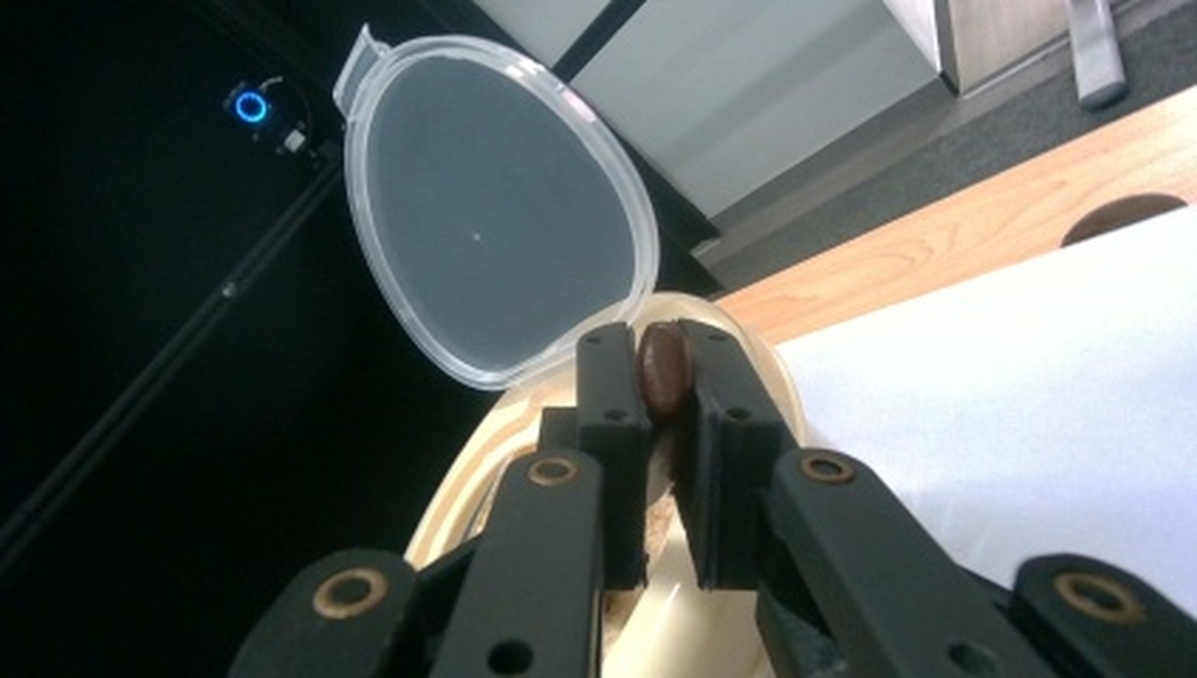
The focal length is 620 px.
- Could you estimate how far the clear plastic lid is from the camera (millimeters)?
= 231
